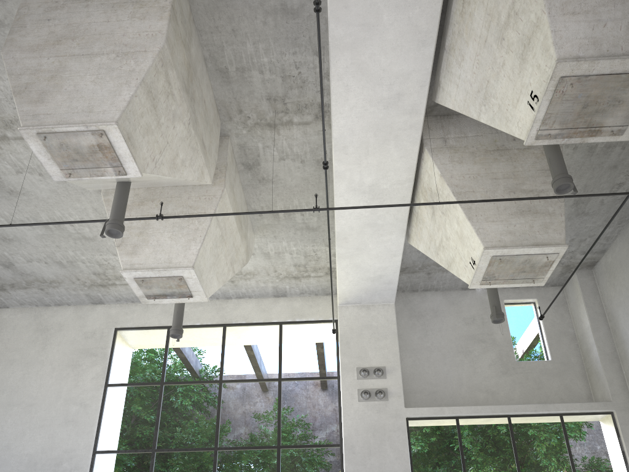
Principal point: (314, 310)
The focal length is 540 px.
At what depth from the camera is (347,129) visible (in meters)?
8.41

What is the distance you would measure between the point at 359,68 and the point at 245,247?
14.4 feet

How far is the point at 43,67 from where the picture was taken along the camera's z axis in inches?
240

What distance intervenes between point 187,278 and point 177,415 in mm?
21680

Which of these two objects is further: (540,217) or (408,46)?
(540,217)

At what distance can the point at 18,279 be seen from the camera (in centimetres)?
1360

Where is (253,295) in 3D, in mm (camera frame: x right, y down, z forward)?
(-1641, -407, 14488)

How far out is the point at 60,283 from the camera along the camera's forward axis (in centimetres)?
1376

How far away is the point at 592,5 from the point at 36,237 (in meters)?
11.3

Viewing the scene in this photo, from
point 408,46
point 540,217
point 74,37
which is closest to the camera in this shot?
point 74,37

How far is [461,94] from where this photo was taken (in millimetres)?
7292

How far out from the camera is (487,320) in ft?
45.6

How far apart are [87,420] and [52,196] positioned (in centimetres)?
552

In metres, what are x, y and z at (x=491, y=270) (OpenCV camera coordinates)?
(2.72, -0.62, 8.30)

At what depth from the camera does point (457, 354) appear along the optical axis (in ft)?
44.4

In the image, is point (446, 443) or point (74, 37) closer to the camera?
point (74, 37)

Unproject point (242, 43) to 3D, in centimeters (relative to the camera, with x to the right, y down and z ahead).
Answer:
(-106, -393, 791)

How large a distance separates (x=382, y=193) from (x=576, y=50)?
470 centimetres

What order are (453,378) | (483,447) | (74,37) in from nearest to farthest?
1. (74,37)
2. (453,378)
3. (483,447)

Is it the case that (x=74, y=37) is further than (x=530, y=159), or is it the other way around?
(x=530, y=159)

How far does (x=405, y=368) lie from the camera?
1342cm

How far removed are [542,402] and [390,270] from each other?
489cm

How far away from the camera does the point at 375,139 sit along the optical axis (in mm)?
8601
